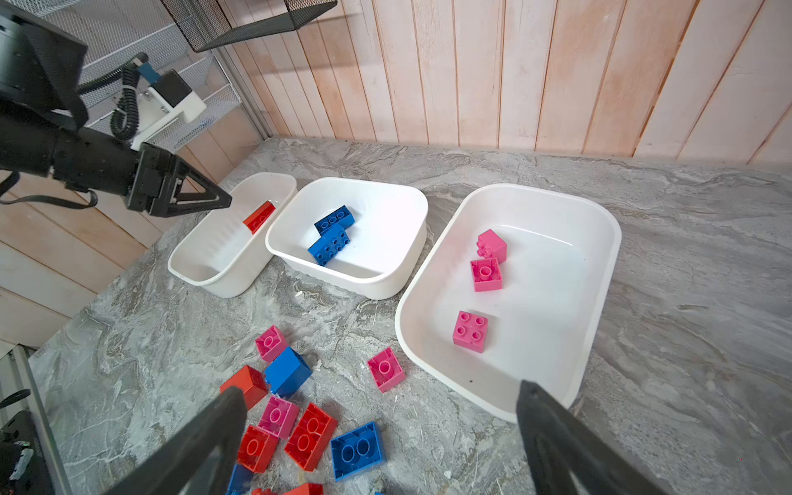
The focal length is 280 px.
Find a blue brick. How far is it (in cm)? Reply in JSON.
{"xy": [359, 452], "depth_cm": 26.4}
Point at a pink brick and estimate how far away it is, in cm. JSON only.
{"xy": [270, 344], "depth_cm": 36.7}
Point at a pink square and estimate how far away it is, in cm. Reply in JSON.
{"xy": [471, 324], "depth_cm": 30.8}
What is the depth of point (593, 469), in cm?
6.3
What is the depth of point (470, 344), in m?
0.298
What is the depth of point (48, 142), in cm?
24.7
